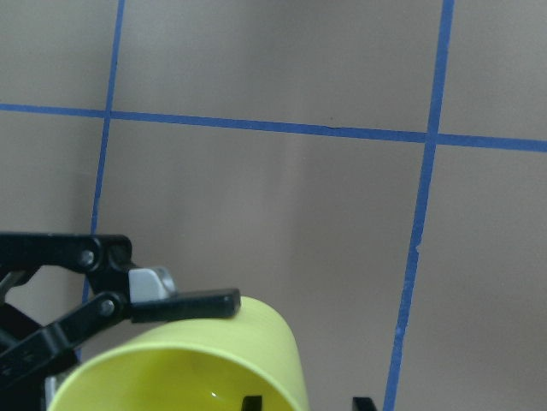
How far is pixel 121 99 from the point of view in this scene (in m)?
0.501

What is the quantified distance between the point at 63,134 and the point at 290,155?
32.8 cm

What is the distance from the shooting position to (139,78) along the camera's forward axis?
1.610 ft

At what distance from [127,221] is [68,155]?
13.4 centimetres

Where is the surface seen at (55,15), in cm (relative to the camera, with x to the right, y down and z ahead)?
(-30.3, -26.1, 54.5)

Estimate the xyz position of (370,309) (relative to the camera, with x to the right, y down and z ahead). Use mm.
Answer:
(95, 103, 386)

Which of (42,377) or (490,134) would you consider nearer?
(42,377)

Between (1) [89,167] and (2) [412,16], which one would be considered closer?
(2) [412,16]

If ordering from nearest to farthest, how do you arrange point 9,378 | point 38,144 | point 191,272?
1. point 9,378
2. point 191,272
3. point 38,144

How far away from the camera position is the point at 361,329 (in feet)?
1.277

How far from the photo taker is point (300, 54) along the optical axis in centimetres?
41.6

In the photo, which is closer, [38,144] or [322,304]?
[322,304]

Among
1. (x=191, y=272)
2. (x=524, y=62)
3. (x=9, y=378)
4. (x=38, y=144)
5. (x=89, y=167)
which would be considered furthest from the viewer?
(x=38, y=144)

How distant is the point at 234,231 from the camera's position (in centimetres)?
44.0

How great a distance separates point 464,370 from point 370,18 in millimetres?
345

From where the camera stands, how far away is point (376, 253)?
15.16 inches

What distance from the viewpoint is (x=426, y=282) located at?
368 mm

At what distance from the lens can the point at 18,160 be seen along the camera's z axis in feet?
1.862

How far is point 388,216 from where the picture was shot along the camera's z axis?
1.250ft

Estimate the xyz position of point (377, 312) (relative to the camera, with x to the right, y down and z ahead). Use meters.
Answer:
(0.101, 0.105, 0.384)

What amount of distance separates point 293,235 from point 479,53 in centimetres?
24.4

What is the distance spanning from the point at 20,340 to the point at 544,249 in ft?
1.258

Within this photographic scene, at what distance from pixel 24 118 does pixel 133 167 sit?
211 millimetres
